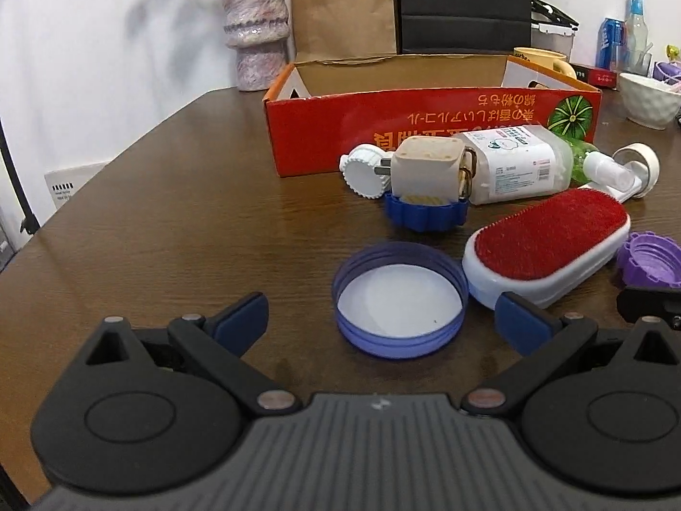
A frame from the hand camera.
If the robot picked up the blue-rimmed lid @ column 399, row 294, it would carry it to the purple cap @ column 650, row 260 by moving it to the right in the frame.
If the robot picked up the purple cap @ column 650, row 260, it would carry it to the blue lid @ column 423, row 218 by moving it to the left in the frame.
